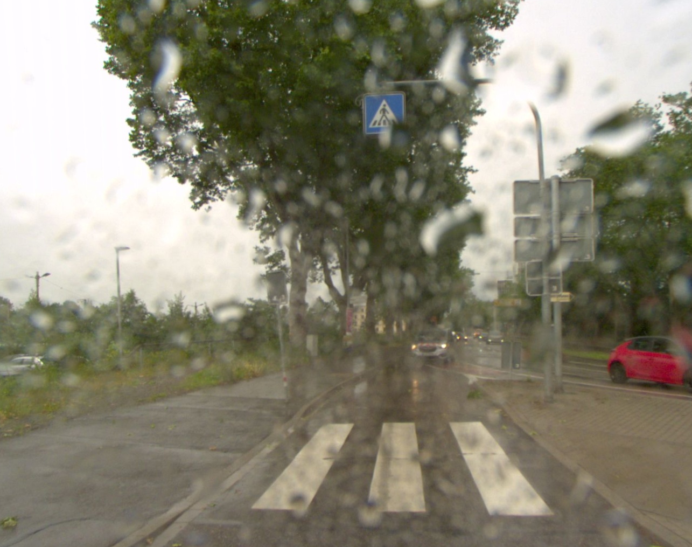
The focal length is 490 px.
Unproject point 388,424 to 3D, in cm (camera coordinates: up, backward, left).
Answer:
(-249, -783, -67)

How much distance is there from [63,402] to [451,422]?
832 centimetres

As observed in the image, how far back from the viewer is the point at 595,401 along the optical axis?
9190 mm

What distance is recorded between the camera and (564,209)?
36.3 feet

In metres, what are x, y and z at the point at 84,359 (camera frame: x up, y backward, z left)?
(-3.43, -19.12, 10.49)

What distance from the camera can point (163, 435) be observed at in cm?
750

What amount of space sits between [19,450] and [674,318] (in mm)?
45064

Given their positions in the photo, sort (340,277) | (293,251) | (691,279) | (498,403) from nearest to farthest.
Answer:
1. (498,403)
2. (293,251)
3. (340,277)
4. (691,279)

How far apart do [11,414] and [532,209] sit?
11300 mm

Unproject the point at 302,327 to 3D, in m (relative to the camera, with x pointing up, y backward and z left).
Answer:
(-2.85, -25.16, 2.32)

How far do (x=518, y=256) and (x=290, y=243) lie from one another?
15348mm

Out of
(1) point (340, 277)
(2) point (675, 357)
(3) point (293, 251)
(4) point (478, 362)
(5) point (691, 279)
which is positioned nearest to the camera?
(2) point (675, 357)

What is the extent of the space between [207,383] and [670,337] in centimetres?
4333

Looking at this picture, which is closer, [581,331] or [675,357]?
[675,357]

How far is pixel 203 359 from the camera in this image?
22957 millimetres

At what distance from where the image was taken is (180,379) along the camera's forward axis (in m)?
15.4

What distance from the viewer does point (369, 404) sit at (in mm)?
10077

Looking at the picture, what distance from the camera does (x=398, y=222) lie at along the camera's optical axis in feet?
119

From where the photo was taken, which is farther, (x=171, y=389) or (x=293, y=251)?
(x=293, y=251)

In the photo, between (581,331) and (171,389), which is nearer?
(171,389)

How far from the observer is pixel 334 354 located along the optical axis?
25.9 meters

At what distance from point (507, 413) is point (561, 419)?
33.7 inches

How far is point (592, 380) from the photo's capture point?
48.5 feet
